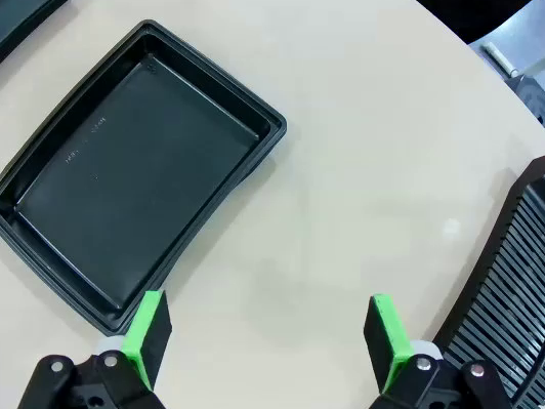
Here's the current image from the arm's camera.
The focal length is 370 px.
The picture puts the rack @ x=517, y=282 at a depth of 10.9 in.
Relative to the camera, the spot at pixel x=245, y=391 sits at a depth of 9.7 in.
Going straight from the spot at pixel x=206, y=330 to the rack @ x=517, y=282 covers 10.8 in.
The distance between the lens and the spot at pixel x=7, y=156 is 9.3 in.
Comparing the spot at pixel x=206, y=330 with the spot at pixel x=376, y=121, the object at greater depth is the spot at pixel x=376, y=121.
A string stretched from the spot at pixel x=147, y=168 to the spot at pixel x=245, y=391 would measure 7.0 in.
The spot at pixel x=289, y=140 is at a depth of 11.0 in.
